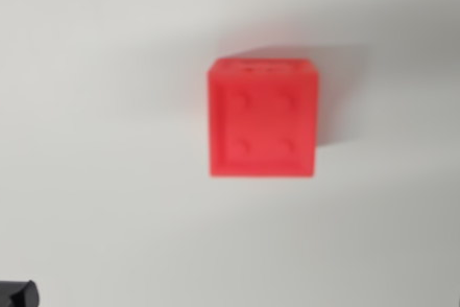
Tell me how wide the red cube is. Tell me briefly.
Answer: Probably around 52 mm.
